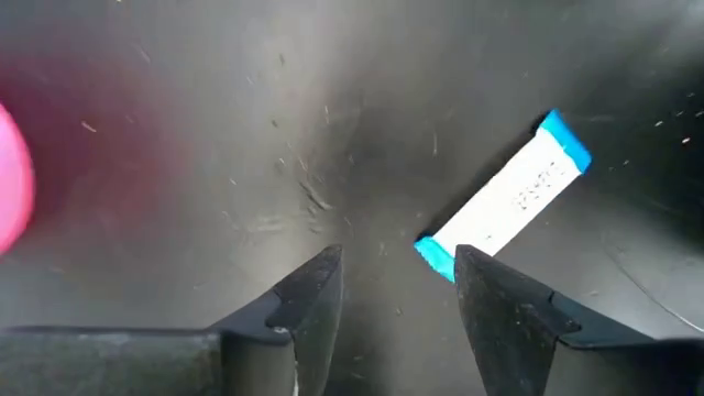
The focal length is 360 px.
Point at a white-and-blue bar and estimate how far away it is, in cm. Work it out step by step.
Location: (505, 198)
Endpoints: (433, 269), (573, 133)
Size in pixels = sqrt((573 - 433)^2 + (269 - 133)^2) = 195 px
Physical size: about 9.8 cm
Depth = focal length * physical size / size in pixels = 360 * 9.8 / 195 = 18.1 cm
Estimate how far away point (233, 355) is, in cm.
4.2
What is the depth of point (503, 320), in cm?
7.2
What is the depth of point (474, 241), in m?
0.185
